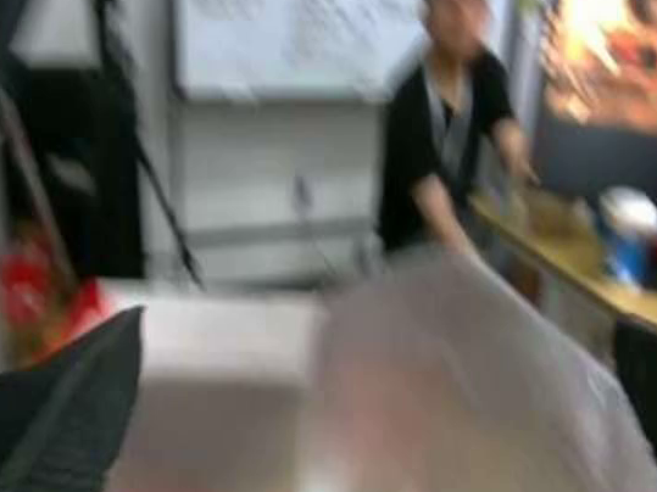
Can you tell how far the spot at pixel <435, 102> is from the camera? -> 1.71 m
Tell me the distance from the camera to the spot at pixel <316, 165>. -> 2.77 m
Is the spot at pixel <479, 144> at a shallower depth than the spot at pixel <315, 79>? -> yep
